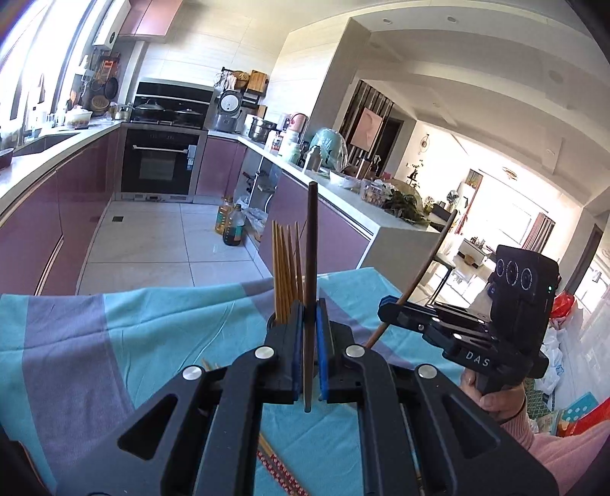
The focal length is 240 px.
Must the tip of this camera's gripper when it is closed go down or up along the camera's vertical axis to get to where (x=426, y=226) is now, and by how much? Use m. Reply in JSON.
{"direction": "up", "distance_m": 0.143}

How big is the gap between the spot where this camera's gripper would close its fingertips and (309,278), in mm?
20

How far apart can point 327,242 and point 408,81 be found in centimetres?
263.0

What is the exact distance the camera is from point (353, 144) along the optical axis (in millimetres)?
3484

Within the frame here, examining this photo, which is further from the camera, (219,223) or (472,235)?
(472,235)

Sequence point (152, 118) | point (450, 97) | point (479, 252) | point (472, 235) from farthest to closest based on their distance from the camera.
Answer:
point (472, 235) > point (479, 252) > point (450, 97) > point (152, 118)

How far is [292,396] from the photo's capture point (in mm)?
66

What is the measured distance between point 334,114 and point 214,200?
1490 millimetres

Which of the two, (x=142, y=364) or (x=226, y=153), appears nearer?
(x=142, y=364)

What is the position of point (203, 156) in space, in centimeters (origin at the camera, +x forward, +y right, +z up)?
(200.8, -100.1, 87.1)

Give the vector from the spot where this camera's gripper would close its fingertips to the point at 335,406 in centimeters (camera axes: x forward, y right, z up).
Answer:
(13.8, 3.9, -18.6)

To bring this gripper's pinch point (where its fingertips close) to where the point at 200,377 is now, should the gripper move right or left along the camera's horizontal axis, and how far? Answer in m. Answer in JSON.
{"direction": "left", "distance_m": 0.035}

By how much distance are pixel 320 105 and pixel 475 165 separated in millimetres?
4893

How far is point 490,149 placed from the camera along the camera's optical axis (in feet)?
9.684

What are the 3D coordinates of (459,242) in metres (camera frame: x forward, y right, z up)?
(4.230, 3.222, 0.093)

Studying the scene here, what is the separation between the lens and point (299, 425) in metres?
0.229

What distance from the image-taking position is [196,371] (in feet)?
0.213

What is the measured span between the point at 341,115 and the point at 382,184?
7.592 ft

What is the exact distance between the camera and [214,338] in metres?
0.303

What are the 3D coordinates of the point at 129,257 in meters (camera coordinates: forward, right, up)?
(1.252, -1.196, -0.073)

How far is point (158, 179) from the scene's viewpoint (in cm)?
188.2

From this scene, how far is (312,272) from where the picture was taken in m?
0.120

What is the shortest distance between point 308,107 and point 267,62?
124.3 cm

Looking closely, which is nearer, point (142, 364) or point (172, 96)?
point (142, 364)

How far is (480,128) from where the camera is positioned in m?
2.731

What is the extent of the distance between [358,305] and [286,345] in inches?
17.28

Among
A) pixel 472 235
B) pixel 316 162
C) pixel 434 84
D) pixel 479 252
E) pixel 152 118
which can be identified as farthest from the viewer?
pixel 472 235
